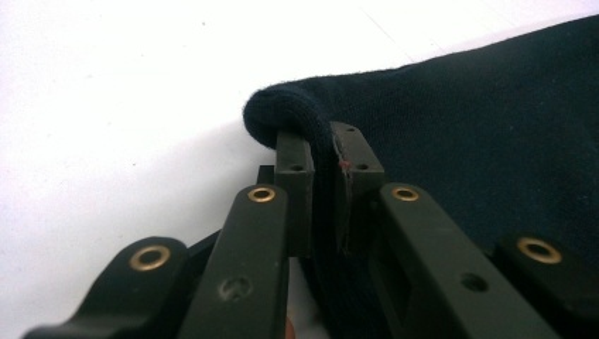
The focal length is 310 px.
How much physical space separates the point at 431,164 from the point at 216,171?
0.296ft

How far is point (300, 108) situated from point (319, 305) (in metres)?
0.065

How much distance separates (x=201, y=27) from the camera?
17.0 centimetres

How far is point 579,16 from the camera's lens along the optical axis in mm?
272

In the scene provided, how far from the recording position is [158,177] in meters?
0.116

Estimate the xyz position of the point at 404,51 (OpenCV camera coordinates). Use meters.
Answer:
(0.066, -0.075, 0.193)

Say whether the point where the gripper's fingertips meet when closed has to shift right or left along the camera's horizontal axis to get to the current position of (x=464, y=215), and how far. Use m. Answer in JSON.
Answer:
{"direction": "right", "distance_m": 0.060}

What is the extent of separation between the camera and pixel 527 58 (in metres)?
0.187

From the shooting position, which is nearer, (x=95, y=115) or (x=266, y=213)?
(x=266, y=213)

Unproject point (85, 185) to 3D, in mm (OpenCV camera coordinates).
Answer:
(-77, 6, 109)

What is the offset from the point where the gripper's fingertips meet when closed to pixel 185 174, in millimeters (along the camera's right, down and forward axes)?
(-49, 6, 11)

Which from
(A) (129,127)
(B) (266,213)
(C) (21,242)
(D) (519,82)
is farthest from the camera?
(D) (519,82)

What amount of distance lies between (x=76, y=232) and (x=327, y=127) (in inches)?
3.52

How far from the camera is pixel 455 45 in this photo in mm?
208

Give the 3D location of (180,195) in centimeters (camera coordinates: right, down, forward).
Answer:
(-4.4, 1.0, 11.3)

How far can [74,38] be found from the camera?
0.484 ft

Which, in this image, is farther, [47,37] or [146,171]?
[47,37]

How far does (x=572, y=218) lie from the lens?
0.126m

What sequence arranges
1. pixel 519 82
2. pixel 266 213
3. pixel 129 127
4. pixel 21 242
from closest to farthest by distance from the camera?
pixel 266 213 → pixel 21 242 → pixel 129 127 → pixel 519 82

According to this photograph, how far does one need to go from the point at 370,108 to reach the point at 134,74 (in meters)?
0.110

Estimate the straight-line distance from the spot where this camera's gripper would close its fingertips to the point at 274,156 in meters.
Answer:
0.027

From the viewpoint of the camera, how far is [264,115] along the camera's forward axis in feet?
0.347

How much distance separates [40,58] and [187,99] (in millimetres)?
68

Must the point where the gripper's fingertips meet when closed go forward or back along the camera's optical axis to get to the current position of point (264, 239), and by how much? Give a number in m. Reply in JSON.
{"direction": "back", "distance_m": 0.045}

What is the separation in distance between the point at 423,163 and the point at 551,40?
0.511 ft

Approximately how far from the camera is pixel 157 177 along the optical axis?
0.381 feet

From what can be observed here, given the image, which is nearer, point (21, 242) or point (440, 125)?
point (21, 242)
